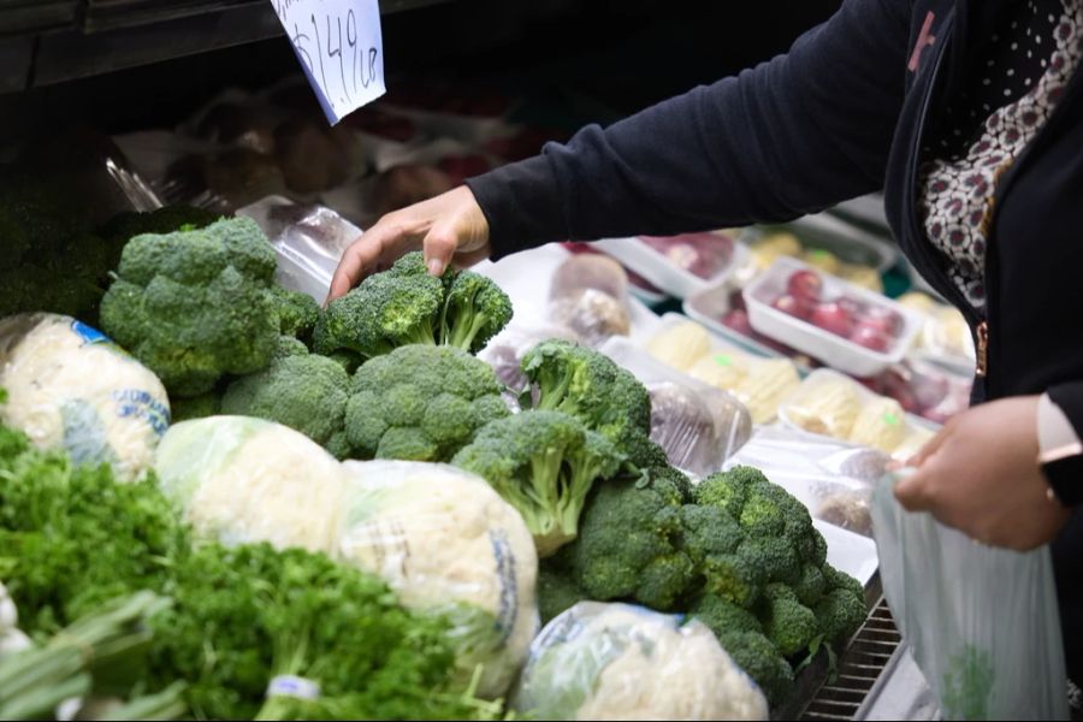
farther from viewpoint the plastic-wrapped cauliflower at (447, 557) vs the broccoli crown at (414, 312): The broccoli crown.
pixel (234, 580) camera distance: 1.08 meters.
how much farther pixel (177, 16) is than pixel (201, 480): 0.18 meters.
